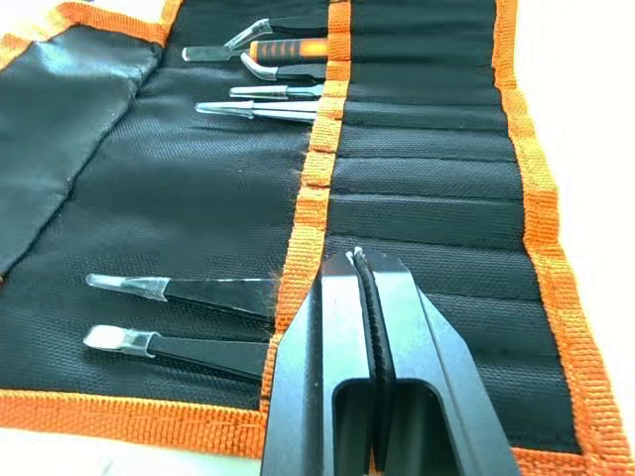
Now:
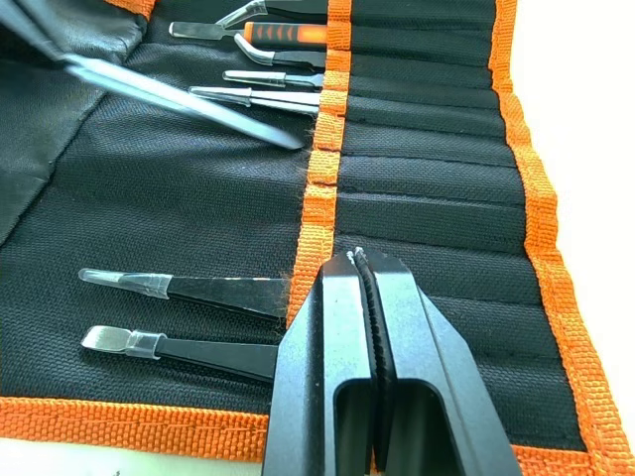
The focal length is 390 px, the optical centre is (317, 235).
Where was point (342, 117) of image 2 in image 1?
[339, 120]
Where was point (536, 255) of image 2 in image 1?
[535, 250]
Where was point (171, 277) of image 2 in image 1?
[168, 280]
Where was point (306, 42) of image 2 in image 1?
[308, 55]
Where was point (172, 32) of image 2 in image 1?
[184, 56]
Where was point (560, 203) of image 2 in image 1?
[560, 197]
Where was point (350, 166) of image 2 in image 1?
[345, 167]
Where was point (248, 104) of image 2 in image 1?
[250, 116]
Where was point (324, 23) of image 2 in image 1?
[325, 36]
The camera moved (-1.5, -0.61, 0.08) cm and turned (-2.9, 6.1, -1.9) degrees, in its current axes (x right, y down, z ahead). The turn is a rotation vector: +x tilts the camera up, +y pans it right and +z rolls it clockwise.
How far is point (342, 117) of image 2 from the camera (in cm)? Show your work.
Same point in image 1: (339, 120)
Lens distortion: small
Without the rotation = (339, 120) rotated by (2.9, -6.1, 1.9) degrees = (302, 98)
Shift in x = 302 - 342 = -40 px
Pixels from centre = 302 - 317 = -15 px
Depth = (focal length * move right - pixels from centre * move ahead) / shift = (390 * (-1.5) - (-15) * 0.08) / (-40) = (-585 - (-1.2)) / (-40) = -583.8 / (-40) = 14.6 cm
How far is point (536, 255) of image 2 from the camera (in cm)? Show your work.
Same point in image 1: (535, 250)
Lens distortion: small
Without the rotation = (535, 250) rotated by (2.9, -6.1, 1.9) degrees = (483, 236)
Shift in x = 483 - 536 = -53 px
Pixels from centre = 483 - 317 = 166 px
Depth = (focal length * move right - pixels from centre * move ahead) / shift = (390 * (-1.5) - 166 * 0.08) / (-53) = (-585 - 13.28) / (-53) = -598.28 / (-53) = 11.3 cm
